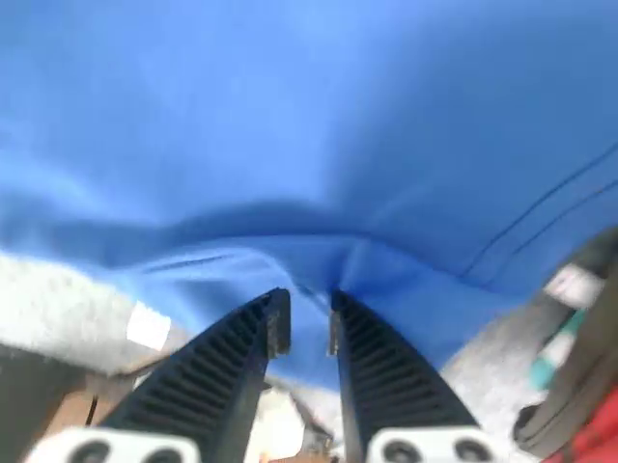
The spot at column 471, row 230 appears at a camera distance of 14 cm.
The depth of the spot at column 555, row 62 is 11 cm.
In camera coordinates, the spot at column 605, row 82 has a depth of 11 cm.
